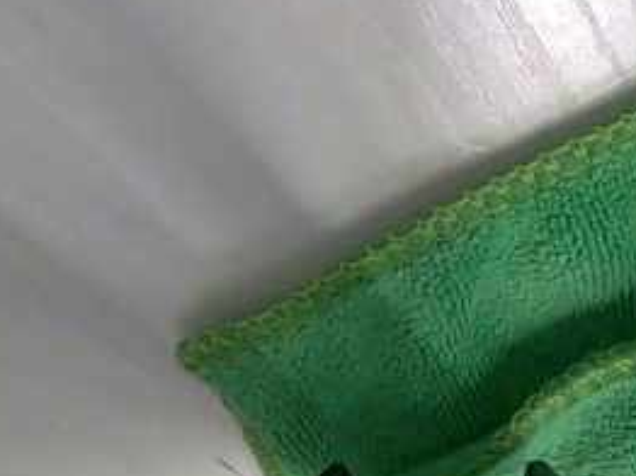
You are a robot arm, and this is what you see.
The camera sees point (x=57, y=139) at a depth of 0.115 metres.
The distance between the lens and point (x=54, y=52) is 0.108 metres.
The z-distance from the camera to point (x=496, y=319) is 0.133 metres.
